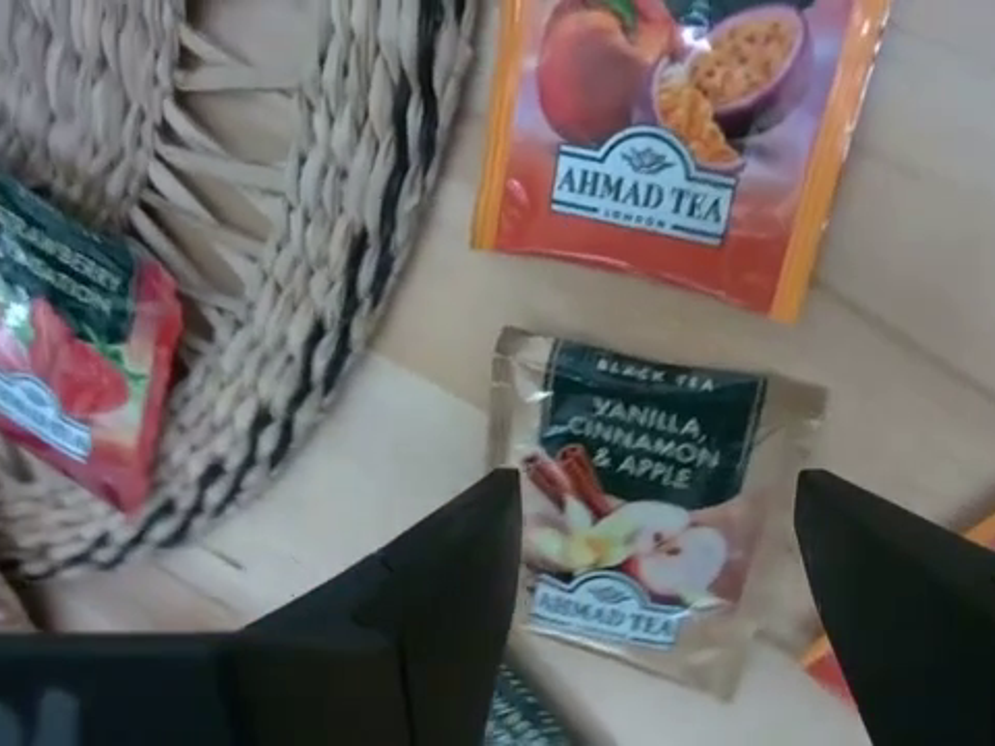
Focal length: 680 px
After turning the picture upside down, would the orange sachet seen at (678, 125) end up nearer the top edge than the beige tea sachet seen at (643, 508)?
no
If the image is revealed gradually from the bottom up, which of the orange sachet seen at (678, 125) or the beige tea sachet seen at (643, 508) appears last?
the orange sachet
